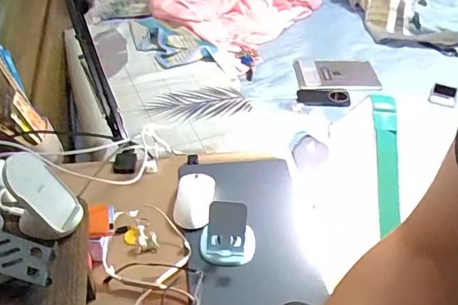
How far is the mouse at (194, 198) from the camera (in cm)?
79.9
